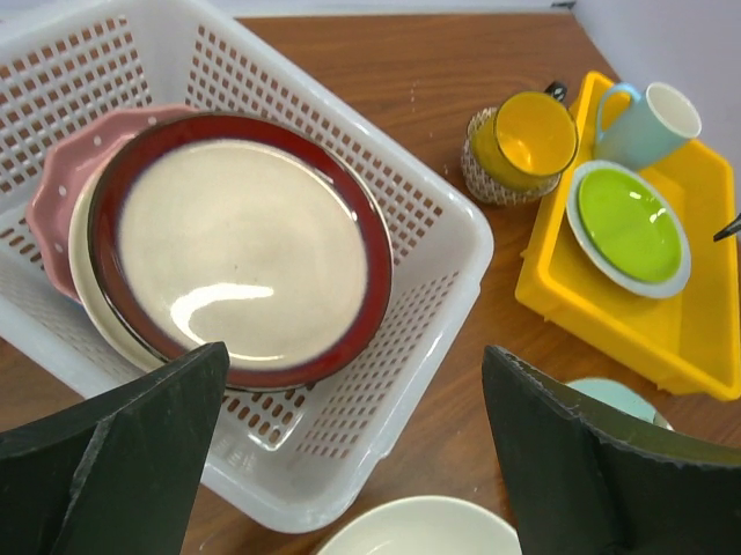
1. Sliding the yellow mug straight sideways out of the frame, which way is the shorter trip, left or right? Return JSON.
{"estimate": "right"}
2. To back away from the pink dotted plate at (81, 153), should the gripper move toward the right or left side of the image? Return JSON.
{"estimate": "right"}
